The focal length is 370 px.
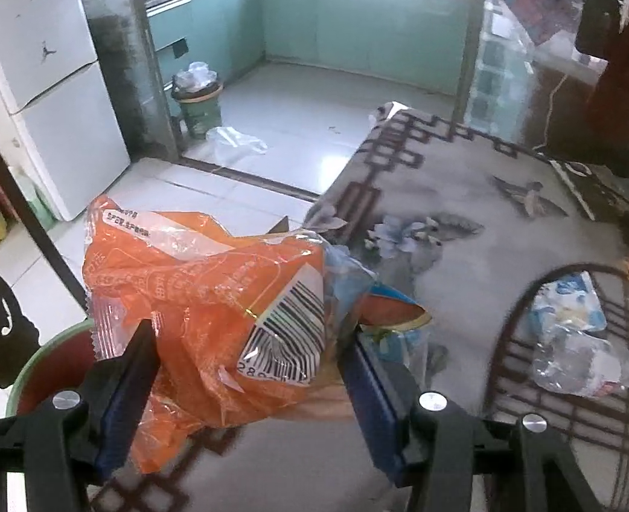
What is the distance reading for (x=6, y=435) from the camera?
0.053 m

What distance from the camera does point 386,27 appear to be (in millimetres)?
2107

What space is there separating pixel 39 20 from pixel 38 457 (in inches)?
61.19

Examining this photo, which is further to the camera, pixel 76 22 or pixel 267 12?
pixel 267 12

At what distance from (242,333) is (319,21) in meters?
2.699

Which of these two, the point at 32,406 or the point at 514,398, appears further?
the point at 32,406

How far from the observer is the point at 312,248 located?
0.367 feet

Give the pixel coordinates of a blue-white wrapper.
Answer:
[567,301]

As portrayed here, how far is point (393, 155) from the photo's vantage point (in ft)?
1.706

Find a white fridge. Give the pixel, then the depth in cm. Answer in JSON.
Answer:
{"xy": [19, 54], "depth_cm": 86.9}

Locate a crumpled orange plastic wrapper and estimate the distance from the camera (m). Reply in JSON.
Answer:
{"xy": [212, 307], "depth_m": 0.098}

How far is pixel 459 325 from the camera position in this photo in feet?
1.139

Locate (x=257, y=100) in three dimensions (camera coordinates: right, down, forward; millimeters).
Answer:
(-333, -970, 2154)

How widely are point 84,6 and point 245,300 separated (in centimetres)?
185.8

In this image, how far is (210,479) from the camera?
0.247 metres

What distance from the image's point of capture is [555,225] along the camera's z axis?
444 millimetres

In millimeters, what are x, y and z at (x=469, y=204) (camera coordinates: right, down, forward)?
(209, -64, 460)

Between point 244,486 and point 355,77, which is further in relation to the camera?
point 355,77

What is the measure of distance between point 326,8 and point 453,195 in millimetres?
2309

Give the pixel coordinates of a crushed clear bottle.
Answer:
(585,368)

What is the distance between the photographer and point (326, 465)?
0.262m

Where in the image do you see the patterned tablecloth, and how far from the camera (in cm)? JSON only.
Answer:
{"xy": [459, 223], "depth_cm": 43.7}

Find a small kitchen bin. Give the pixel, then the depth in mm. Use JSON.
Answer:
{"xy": [197, 102], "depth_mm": 1689}
